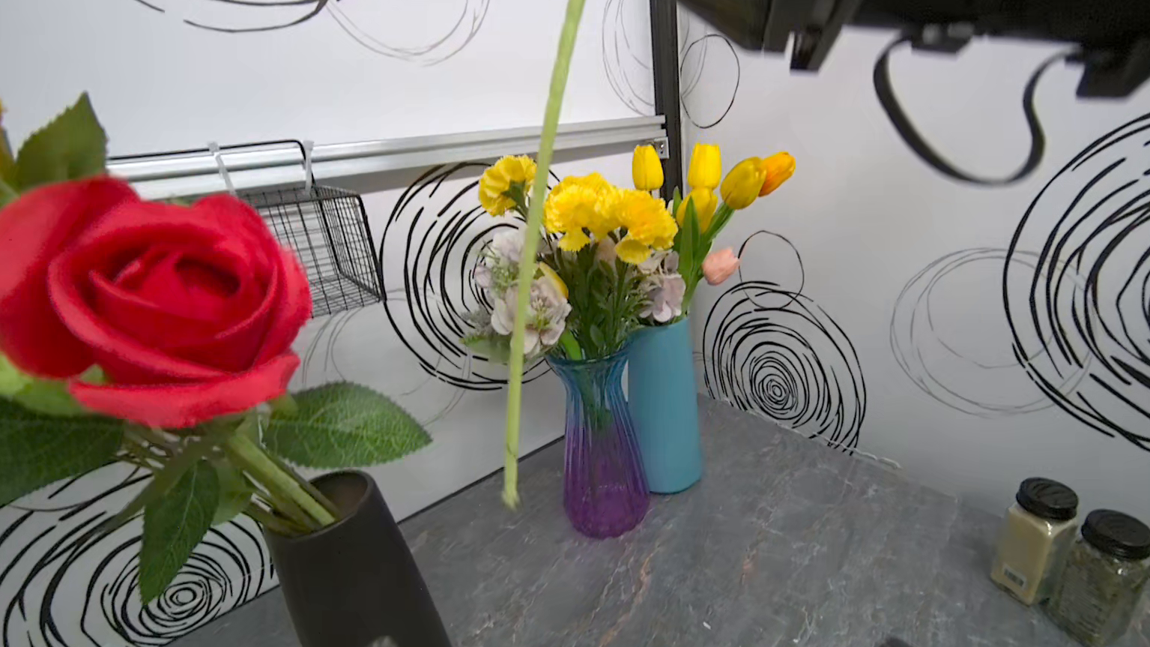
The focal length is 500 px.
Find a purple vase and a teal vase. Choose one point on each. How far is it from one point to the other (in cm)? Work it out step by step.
Purple vase: at (607, 498), depth: about 58.5 cm
Teal vase: at (661, 348), depth: about 58.3 cm
Gap across the image: about 17.5 cm
Depth gap = 58.5 - 58.3 = 0.2 cm
Straight-line distance = sqrt(gap across the image^2 + depth gap^2) = sqrt(17.5^2 + 0.2^2) = 17.5 cm
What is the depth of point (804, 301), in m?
0.757
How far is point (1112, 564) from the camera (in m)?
0.402
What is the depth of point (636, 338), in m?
0.581
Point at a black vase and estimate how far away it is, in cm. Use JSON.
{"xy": [356, 594], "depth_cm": 33.7}
